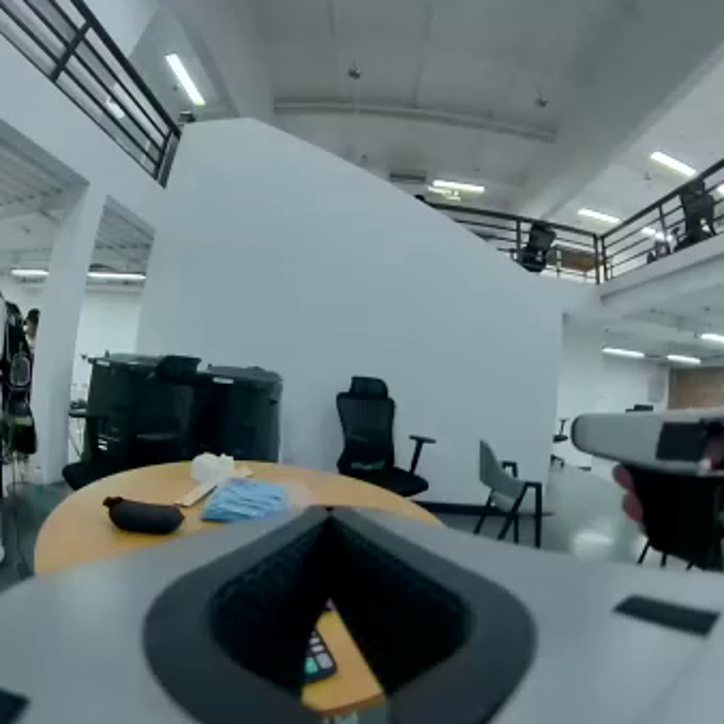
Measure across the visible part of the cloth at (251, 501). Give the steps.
Real span ~ 19.4 cm
Edge pixels: (210, 501), (288, 501)
Apparent span = 288 - 210 = 78 px
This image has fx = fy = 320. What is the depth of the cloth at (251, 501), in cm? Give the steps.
Depth = focal length * real span / apparent span = 320 * 19.4 / 78 = 79.6 cm
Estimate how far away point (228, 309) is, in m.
2.742
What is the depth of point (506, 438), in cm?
253.9
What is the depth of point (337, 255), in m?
2.729
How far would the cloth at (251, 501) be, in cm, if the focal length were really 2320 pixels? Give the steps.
Depth = focal length * real span / apparent span = 2320 * 19.4 / 78 = 577.0 cm
